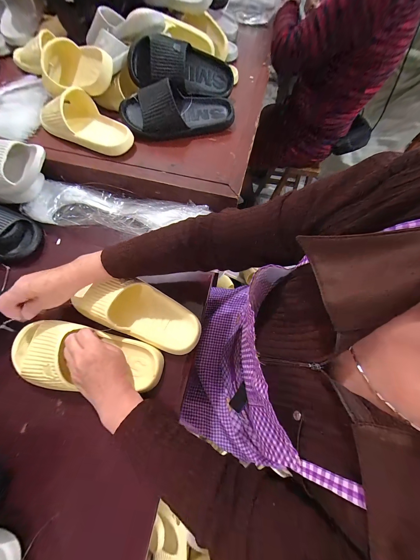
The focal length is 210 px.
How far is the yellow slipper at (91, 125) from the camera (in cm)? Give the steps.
Edge pixels: (52, 99), (120, 155)
Physical size parallel to the image plane: about 20.2 cm
Size in pixels = sqrt((120 - 52)^2 + (155 - 99)^2) = 88 px
Depth = focal length * physical size / size in pixels = 210 * 20.2 / 88 = 48.2 cm
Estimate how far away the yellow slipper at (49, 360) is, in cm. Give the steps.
Edge pixels: (11, 347), (162, 374)
Physical size parallel to the image plane: about 25.3 cm
Size in pixels = sqrt((162 - 11)^2 + (374 - 347)^2) = 153 px
Depth = focal length * physical size / size in pixels = 210 * 25.3 / 153 = 34.7 cm
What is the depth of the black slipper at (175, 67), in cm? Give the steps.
Edge pixels: (127, 58), (233, 74)
Physical size parallel to the image plane: about 27.3 cm
Size in pixels = sqrt((233 - 127)^2 + (74 - 58)^2) = 107 px
Depth = focal length * physical size / size in pixels = 210 * 27.3 / 107 = 53.6 cm
